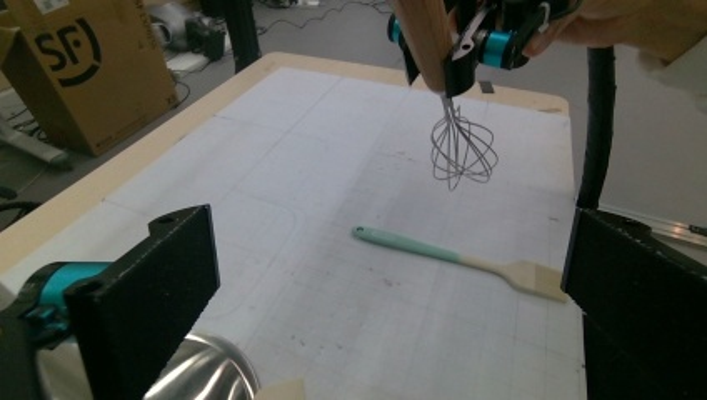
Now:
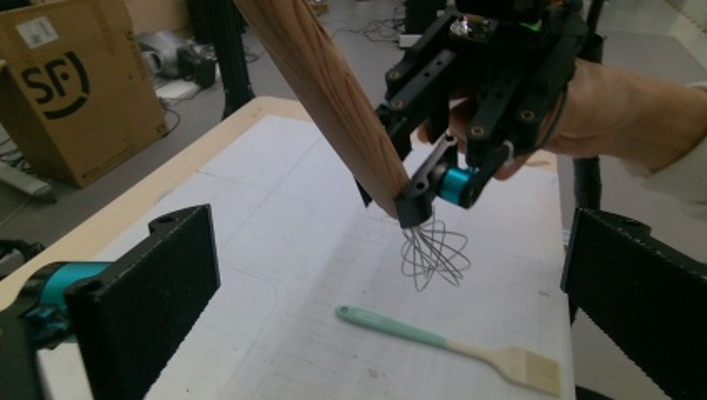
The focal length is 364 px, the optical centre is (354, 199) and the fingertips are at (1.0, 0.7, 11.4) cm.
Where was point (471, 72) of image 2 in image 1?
out of view
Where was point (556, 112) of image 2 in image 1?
out of view
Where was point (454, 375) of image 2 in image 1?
[465, 284]
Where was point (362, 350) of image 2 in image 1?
[378, 264]
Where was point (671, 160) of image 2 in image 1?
[683, 50]
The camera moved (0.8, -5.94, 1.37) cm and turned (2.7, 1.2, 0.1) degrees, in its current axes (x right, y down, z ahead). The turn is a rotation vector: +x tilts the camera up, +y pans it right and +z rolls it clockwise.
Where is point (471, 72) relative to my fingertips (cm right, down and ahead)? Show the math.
Same point in image 1: out of view, so can't triangulate
Depth ≈ 19.7 cm
Right of the camera = (x - centre x) · depth / focal length = (471 - 354) · 19.7 / 364 = 6.3 cm
Down from the camera = (y - centre y) · depth / focal length = (72 - 199) · 19.7 / 364 = -6.9 cm
Offset = (right, down, depth) - fingertips = (6.3, -6.9, 19.7) - (1.0, 0.7, 11.4) = (5.3, -7.6, 8.3) cm
Between the fingers? no
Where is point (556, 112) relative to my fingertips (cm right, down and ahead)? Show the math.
Same point in image 1: out of view, so can't triangulate
Depth ≈ 18.0 cm
Right of the camera = (x - centre x) · depth / focal length = (556 - 354) · 18.0 / 364 = 10.0 cm
Down from the camera = (y - centre y) · depth / focal length = (112 - 199) · 18.0 / 364 = -4.3 cm
Offset = (right, down, depth) - fingertips = (10.0, -4.3, 18.0) - (1.0, 0.7, 11.4) = (9.0, -5.0, 6.6) cm
Between the fingers? no
